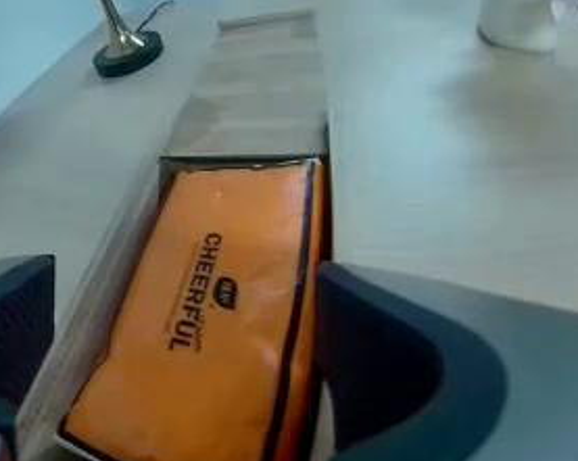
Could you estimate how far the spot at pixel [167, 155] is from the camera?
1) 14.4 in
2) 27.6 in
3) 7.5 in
3
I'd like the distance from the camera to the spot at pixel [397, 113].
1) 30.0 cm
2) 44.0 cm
1
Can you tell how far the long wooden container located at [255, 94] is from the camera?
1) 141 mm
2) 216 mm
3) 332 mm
2
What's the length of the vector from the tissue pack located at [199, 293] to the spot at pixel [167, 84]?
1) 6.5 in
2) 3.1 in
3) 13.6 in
3
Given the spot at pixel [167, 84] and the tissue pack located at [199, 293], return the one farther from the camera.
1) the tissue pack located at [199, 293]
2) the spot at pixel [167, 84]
2
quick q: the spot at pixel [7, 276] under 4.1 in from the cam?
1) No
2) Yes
2
